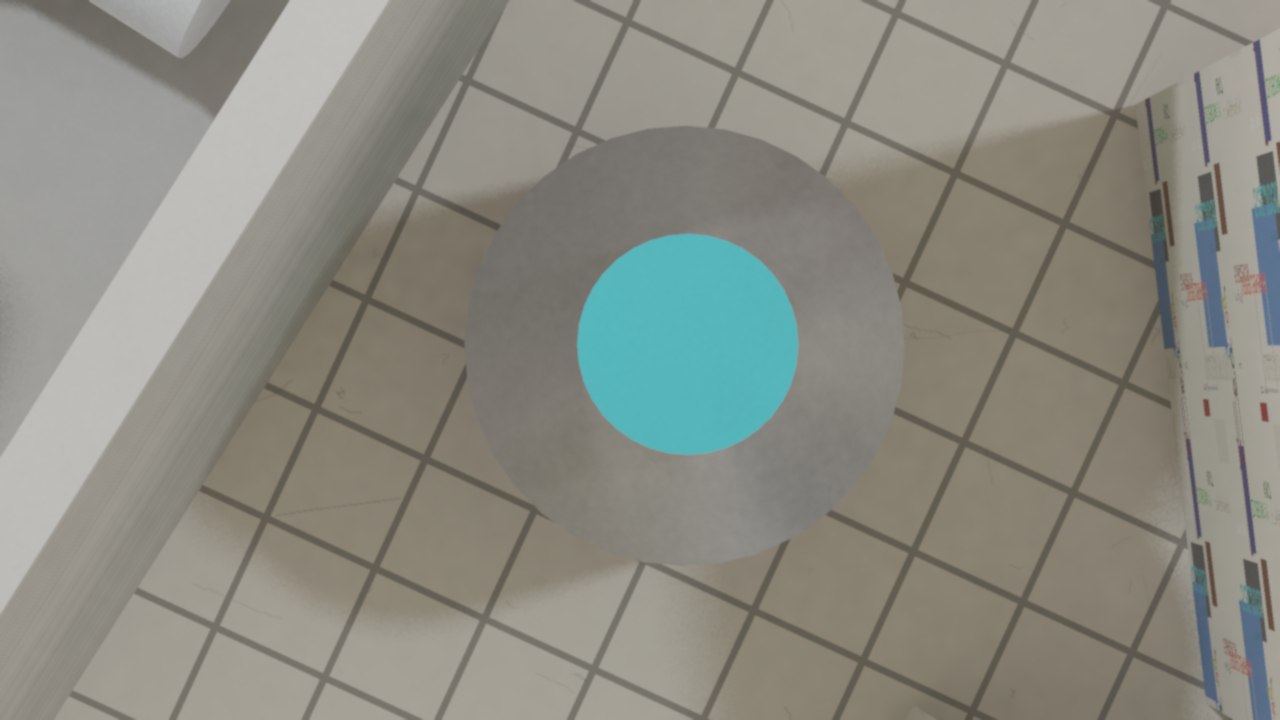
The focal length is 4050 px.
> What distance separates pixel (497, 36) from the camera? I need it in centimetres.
67.9 centimetres or so.
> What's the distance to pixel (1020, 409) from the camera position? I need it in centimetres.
The camera is 67.9 centimetres from pixel (1020, 409).
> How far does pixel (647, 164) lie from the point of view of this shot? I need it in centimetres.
Estimated at 58.2 centimetres.
